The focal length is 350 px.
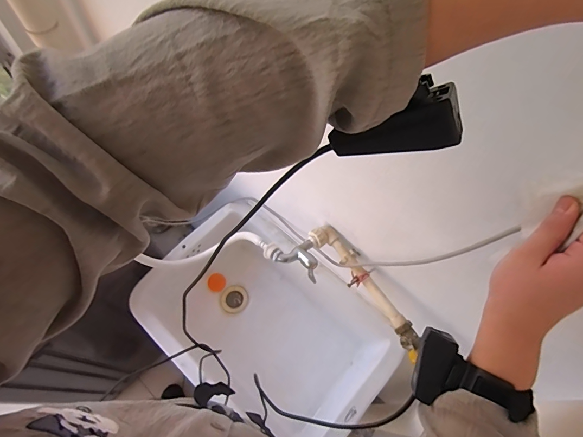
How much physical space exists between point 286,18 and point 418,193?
16.03 inches

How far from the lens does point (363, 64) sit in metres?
0.140

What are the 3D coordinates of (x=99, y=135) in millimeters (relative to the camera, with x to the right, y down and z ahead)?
(-96, -41, 173)

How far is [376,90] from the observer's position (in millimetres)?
151

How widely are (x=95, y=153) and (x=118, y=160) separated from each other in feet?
0.044

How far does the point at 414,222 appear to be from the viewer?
54.6 cm

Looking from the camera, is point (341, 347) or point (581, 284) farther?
point (341, 347)

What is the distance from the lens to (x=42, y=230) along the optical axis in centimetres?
17.5

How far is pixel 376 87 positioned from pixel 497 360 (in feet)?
0.968

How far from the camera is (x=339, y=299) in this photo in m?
1.016

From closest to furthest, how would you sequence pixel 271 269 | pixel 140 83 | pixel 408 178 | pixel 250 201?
1. pixel 140 83
2. pixel 408 178
3. pixel 250 201
4. pixel 271 269

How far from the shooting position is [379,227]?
2.031 ft

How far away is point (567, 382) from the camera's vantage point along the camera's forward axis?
1.710 ft

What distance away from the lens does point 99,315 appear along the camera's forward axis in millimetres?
1333

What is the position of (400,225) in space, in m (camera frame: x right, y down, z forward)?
(0.179, 0.011, 0.574)

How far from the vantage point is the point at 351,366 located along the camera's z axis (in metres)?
0.955

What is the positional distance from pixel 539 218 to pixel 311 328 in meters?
0.775

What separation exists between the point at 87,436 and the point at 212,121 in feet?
0.736

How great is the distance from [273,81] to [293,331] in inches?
37.31

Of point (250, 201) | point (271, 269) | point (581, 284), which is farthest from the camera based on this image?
point (271, 269)

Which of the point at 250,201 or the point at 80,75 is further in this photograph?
the point at 250,201

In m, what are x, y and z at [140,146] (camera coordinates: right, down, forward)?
(-0.077, -0.037, 0.178)

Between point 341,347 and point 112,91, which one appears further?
point 341,347
